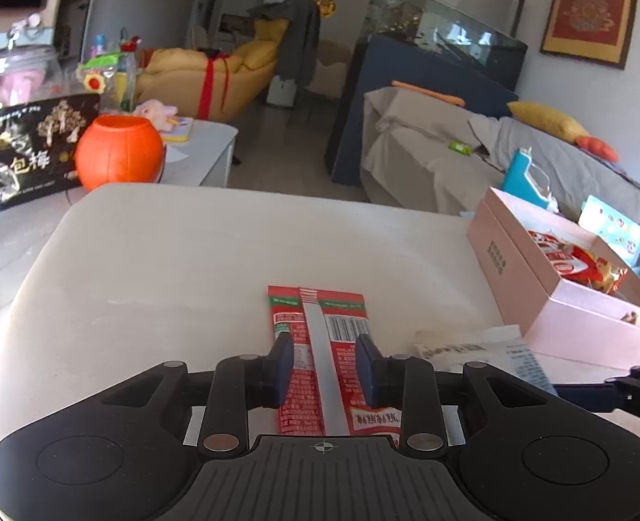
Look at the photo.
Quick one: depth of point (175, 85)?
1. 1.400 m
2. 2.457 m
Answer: 1
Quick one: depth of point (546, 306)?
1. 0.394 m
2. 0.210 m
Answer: 2
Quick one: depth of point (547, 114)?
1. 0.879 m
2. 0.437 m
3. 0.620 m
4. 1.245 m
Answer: 4
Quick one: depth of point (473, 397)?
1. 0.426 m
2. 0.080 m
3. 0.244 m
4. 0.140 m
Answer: 2
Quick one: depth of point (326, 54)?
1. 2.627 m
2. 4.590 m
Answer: 1
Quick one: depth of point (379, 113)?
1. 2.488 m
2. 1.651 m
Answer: 2
